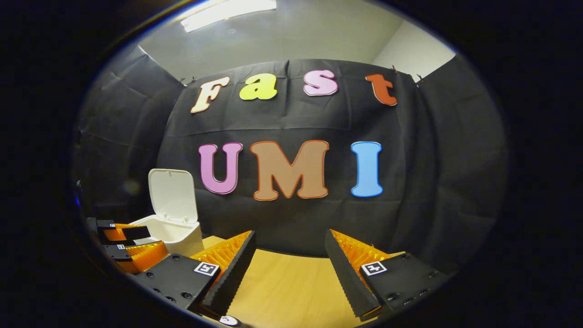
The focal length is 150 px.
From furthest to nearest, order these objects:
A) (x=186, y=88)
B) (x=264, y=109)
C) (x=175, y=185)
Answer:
(x=186, y=88) > (x=264, y=109) > (x=175, y=185)

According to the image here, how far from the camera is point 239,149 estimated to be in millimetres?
736

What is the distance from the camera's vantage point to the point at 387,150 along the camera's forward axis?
0.601m

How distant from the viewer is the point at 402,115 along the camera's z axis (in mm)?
586

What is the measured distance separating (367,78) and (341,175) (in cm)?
73.2

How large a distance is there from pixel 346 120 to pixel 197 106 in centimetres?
98.3

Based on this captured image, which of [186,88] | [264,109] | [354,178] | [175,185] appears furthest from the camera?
[186,88]

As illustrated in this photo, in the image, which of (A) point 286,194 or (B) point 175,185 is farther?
(A) point 286,194

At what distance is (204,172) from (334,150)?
719 mm

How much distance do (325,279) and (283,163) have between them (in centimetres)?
60.6

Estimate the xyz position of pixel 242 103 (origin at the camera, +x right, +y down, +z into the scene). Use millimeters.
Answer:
(-267, -510, 767)

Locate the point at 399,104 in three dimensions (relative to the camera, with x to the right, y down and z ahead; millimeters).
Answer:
(664, -496, 592)

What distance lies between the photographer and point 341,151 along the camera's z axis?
0.644m

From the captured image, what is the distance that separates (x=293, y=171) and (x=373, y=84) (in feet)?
2.611

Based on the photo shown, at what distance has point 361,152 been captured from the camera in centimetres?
62.5

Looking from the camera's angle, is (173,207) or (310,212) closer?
(173,207)

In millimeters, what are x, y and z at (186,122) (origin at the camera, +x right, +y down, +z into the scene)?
(-731, -458, 829)

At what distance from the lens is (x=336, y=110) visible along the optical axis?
65.2 centimetres

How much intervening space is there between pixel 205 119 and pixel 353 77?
98.3cm

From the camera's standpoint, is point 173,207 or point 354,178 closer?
point 173,207

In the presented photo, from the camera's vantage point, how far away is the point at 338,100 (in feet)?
2.150

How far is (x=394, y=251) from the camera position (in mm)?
558

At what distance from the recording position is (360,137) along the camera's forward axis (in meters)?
0.632
